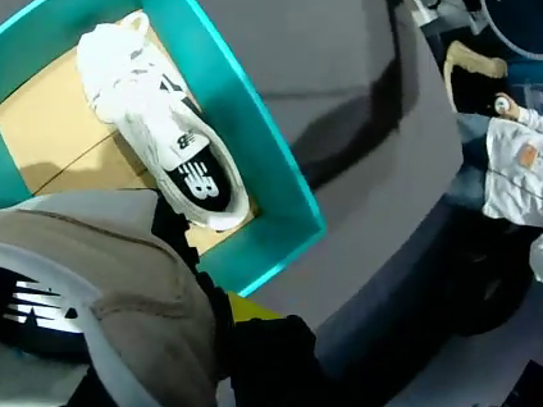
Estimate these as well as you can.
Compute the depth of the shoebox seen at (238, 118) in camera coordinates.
Its depth is about 27.8 cm.
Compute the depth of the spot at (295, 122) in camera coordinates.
Its depth is about 41.2 cm.
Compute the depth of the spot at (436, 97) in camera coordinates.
Its depth is about 57.7 cm.
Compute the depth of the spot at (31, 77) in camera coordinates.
Its depth is about 22.6 cm.
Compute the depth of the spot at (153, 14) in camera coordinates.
Its depth is about 26.2 cm.
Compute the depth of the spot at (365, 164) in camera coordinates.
Its depth is about 48.9 cm.
